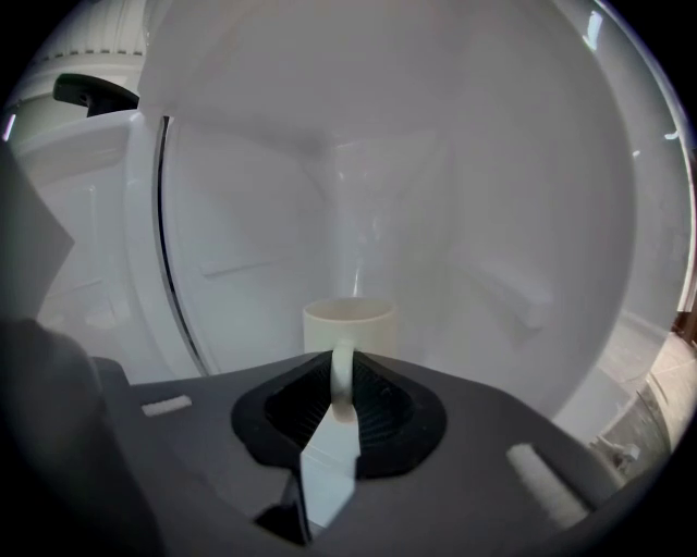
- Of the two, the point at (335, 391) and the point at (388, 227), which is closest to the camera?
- Should be the point at (335, 391).
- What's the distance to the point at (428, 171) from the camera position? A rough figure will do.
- It's about 23 cm away.
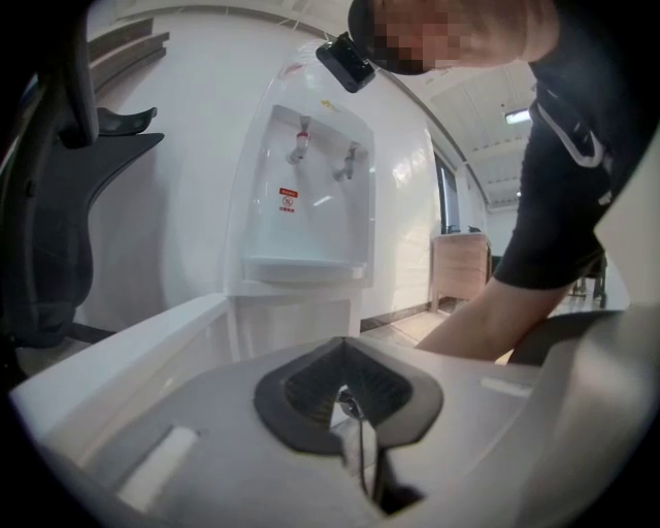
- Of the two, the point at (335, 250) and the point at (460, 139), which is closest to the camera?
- Should be the point at (335, 250).
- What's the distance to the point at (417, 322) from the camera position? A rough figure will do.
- It's about 121 cm away.
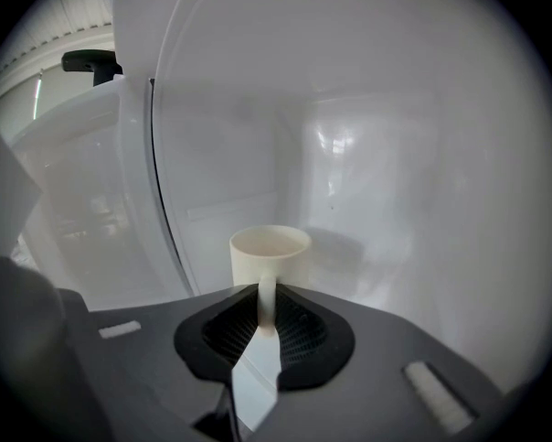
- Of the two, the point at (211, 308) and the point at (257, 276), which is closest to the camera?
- Should be the point at (211, 308).
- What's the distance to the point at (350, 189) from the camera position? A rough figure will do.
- It's about 21 cm away.
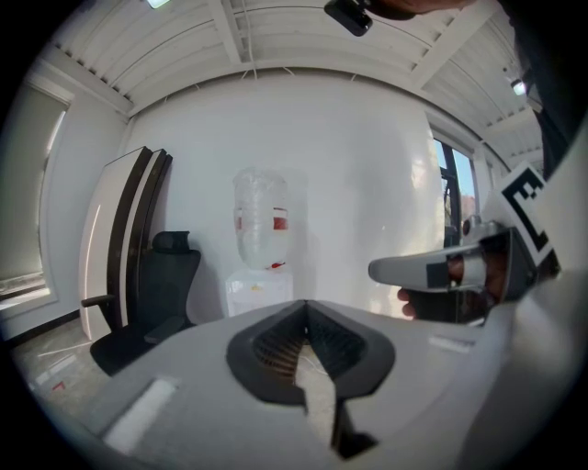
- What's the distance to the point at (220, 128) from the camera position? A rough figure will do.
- It's about 97 cm away.
